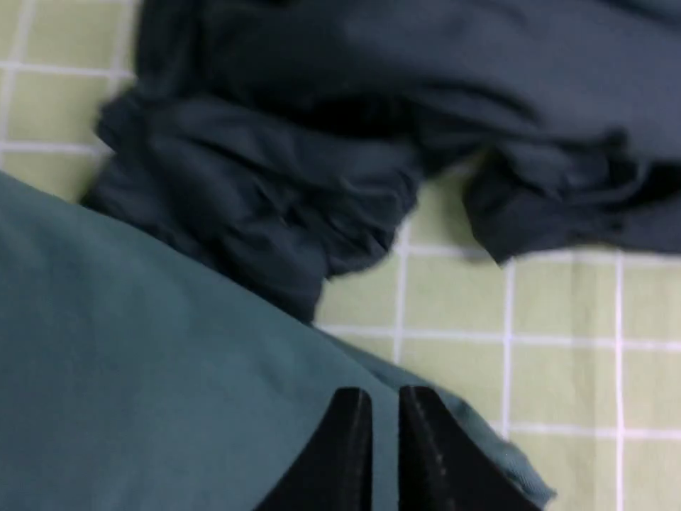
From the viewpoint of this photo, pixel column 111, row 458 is 0.267 metres away.
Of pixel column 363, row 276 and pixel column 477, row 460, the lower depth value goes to pixel column 477, row 460.
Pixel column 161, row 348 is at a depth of 0.272 metres.
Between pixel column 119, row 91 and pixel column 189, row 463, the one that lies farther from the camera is pixel column 119, row 91.
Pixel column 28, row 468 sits 0.266 metres from the camera.
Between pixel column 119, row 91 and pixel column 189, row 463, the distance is 0.177 metres.
